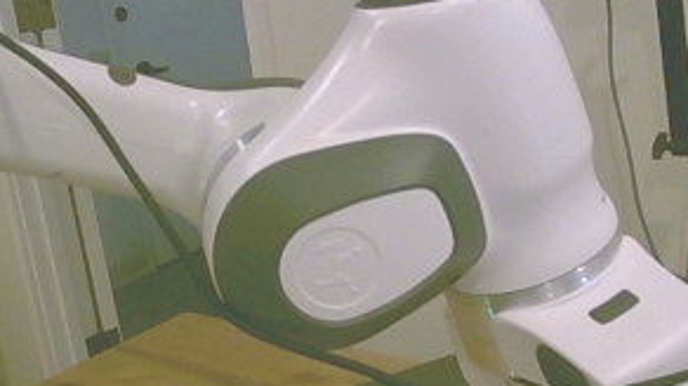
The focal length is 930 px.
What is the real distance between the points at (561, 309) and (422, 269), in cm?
7.1
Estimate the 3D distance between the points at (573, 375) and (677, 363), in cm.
4.0
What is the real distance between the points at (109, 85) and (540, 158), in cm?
20.6
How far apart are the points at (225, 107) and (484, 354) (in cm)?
17.2
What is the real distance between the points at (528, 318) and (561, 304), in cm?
1.5
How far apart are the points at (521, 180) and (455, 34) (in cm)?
6.5
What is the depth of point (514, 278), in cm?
39.1
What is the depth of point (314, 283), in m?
0.36
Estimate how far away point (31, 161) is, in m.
0.44
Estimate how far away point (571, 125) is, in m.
0.38
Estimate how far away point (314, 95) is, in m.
0.37
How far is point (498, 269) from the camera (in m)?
0.39
